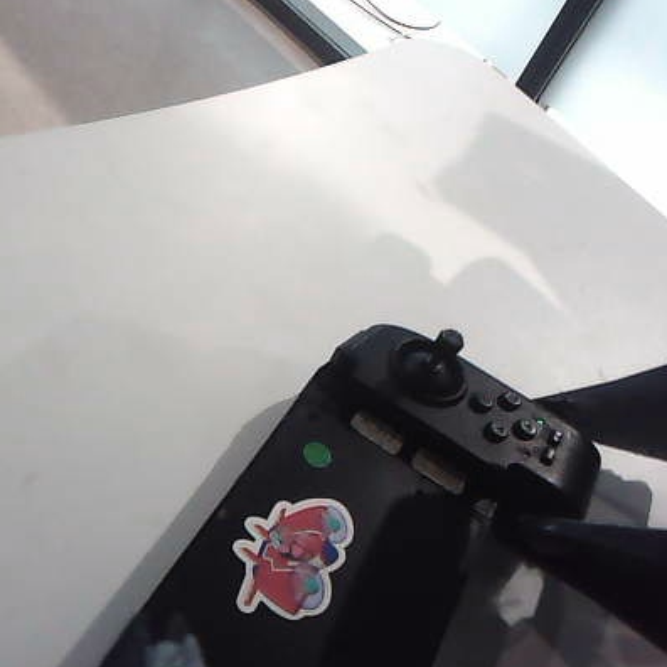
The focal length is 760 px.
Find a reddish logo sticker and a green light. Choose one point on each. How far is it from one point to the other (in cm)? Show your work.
Reddish logo sticker: pixel (293, 548), depth ≈ 25.3 cm
Green light: pixel (317, 453), depth ≈ 27.6 cm
Gap in the image plane ≈ 3.0 cm
Depth gap = 27.6 − 25.3 = 2.3 cm
Total distance = √(gap in the image plane² + depth gap²) = √(3.0² + 2.3²) = 3.8 cm
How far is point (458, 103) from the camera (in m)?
0.513
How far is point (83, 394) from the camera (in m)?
0.297
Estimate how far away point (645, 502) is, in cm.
33.8
